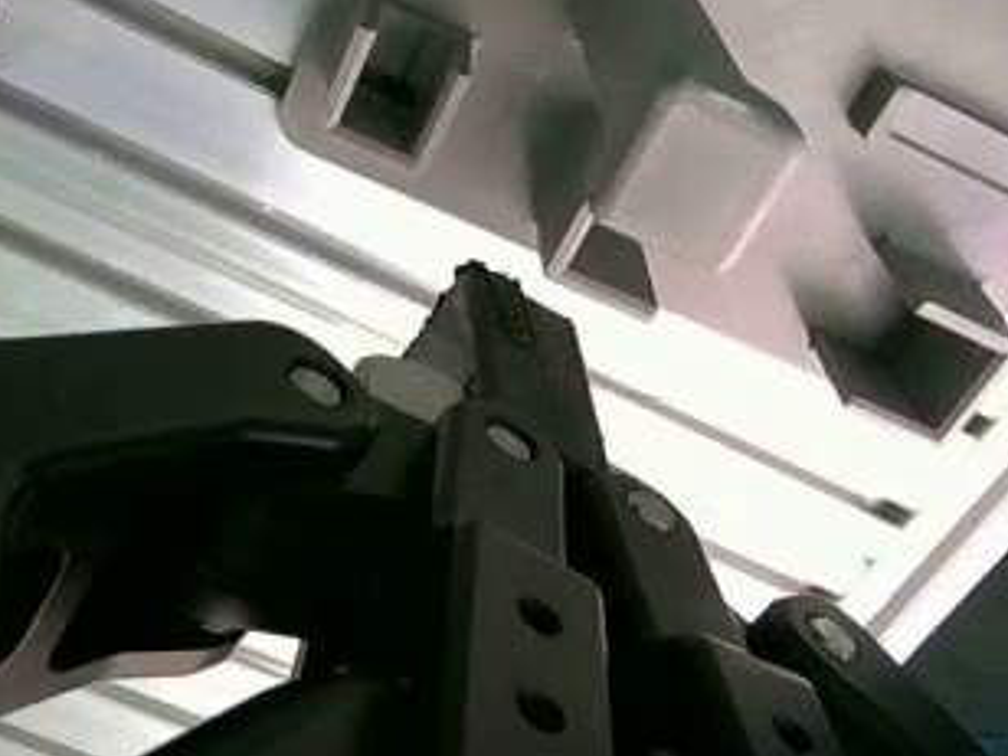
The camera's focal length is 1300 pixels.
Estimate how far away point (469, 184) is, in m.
0.37
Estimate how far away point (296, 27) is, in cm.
35.2
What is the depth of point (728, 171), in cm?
21.7
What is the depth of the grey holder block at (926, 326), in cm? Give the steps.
Real span ~ 4.5 cm
Endpoints: (864, 407), (964, 277)
Span in pixels = sqrt((964 - 864)**2 + (407 - 277)**2) = 164 px
Depth = focal length * real span / span in pixels = 1300 * 4.5 / 164 = 35.7 cm
